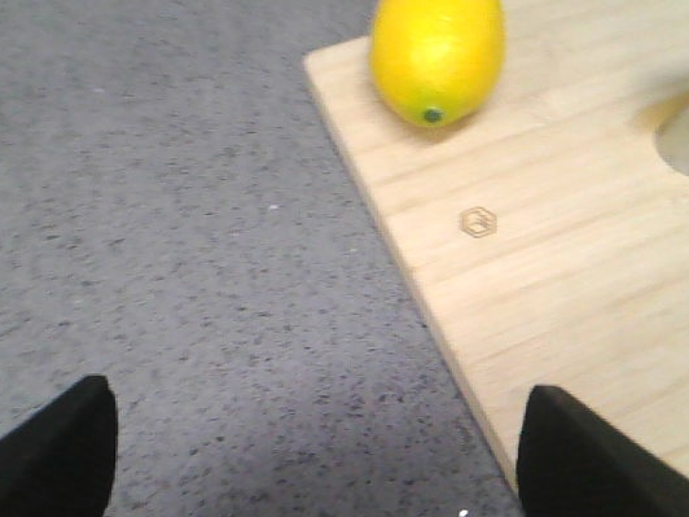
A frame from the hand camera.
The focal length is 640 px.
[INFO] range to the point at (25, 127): 35.1 cm
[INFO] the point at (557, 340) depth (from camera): 27.6 cm
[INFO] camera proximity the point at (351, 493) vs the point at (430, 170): the point at (351, 493)
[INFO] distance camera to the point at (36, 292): 30.3 cm
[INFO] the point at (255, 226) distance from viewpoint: 32.3 cm
